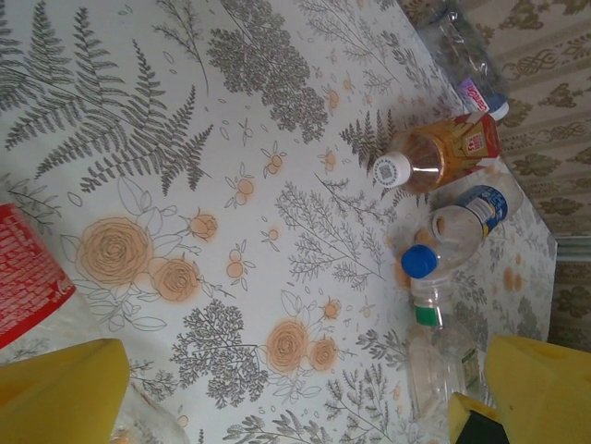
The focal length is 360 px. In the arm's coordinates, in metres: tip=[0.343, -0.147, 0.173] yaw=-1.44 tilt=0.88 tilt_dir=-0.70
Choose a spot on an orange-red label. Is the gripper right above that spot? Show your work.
Orange-red label: at (35, 286)
Spot straight below the gripper: (127, 302)
Gap right in the picture ≈ -0.049 m
Gap up in the picture ≈ 0.016 m
Picture right, in the arm's axes = (cos(yaw), sin(yaw)) = (cos(-1.44), sin(-1.44)) = (0.130, -0.991)
Picture up, in the arm's axes = (-sin(yaw), cos(yaw)) = (0.991, 0.130)
Move = gap right × picture right + gap up × picture up = -0.049 × (0.130, -0.991) + 0.016 × (0.991, 0.130) = (0.009, 0.051) m
New position = tip + move = (0.343, -0.147) + (0.009, 0.051) = (0.352, -0.096) m
Distance to move = √(0.009² + 0.051²) = 0.052 m
Lined up (within 0.02 m)? 0.052 ≥ 0.02, so no
